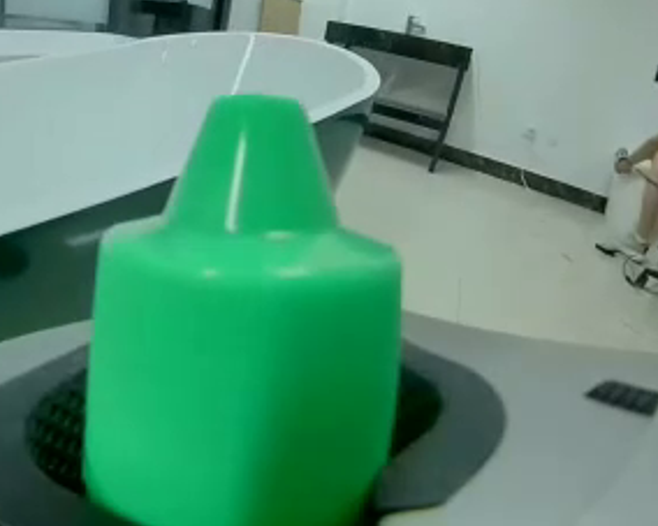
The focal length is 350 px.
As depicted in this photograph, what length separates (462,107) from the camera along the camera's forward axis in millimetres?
2424

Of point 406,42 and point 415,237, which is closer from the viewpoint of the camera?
point 415,237

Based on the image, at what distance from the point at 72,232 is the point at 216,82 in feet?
2.725

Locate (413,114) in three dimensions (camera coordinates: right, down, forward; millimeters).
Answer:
(593, -926, 2207)

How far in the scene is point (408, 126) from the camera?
104.72 inches

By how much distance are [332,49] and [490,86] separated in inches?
78.55

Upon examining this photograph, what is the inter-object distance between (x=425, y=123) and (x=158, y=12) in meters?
1.803

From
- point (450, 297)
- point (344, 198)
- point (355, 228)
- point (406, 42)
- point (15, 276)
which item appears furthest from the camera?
point (406, 42)

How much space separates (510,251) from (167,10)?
218.5cm

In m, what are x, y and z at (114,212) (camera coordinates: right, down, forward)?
(-0.158, -0.029, 0.231)

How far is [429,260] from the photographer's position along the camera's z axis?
138.6 cm

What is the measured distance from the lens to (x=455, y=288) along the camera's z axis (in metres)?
1.275

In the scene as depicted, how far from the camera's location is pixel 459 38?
2169 mm

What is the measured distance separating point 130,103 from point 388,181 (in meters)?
1.512

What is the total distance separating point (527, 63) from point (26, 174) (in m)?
2.835

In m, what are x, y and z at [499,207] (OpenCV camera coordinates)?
(1.005, -0.272, 2.083)

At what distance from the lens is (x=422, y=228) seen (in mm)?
1613

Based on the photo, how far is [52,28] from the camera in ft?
3.156

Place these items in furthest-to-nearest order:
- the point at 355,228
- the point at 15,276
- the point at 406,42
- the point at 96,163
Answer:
the point at 406,42 > the point at 355,228 > the point at 96,163 > the point at 15,276

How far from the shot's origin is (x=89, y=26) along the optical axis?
111.8 centimetres

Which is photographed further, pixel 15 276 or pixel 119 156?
pixel 119 156

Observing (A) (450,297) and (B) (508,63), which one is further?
(B) (508,63)

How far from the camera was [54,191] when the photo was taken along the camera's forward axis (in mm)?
619
